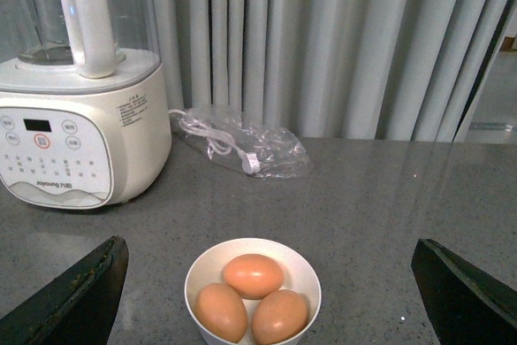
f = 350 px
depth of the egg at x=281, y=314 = 28.3cm
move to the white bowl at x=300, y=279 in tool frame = 5.3cm to the right, 18.4cm down and 15.8cm forward
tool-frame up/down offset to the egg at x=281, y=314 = 17.3cm down
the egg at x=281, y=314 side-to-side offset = 2.9cm to the right
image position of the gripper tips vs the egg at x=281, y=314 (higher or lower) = higher
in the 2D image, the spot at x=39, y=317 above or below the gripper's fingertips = below
